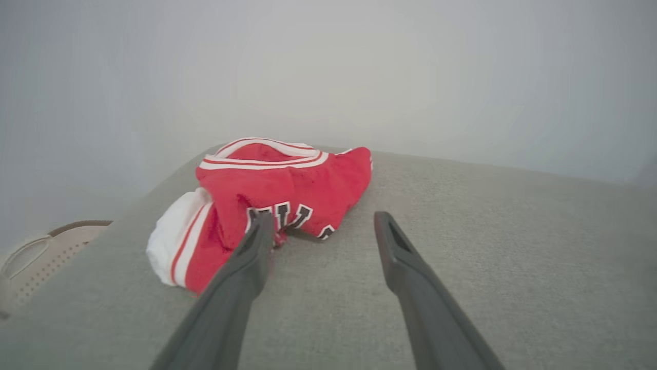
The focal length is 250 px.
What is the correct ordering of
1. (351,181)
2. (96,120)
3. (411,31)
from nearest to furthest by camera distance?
1. (351,181)
2. (411,31)
3. (96,120)

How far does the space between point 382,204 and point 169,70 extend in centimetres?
60.0

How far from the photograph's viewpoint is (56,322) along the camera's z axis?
19.1cm

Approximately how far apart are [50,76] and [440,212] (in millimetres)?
863

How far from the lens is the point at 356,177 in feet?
0.996

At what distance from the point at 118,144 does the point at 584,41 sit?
1139 mm

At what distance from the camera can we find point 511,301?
208mm

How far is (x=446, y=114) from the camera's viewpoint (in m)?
0.574

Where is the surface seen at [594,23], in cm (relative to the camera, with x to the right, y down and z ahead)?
(52.1, -30.1, 44.9)

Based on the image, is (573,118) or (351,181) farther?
(573,118)

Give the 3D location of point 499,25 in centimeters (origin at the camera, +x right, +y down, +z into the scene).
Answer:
(33.6, -29.8, 47.2)

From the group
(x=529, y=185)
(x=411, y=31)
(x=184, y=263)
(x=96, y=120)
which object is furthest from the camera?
(x=96, y=120)

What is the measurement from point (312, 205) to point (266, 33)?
0.456 metres

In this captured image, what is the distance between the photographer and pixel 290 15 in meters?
0.504

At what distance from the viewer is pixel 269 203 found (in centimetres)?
21.2

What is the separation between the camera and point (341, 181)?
0.284 meters

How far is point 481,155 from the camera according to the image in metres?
0.614

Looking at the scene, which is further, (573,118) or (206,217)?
(573,118)

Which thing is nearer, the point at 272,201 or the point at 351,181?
the point at 272,201

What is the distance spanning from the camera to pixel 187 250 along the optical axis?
0.200 metres

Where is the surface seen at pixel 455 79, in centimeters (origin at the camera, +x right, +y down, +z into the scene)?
(27.6, -21.3, 53.3)

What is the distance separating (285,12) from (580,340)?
0.629 meters

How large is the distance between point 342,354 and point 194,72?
0.643 metres
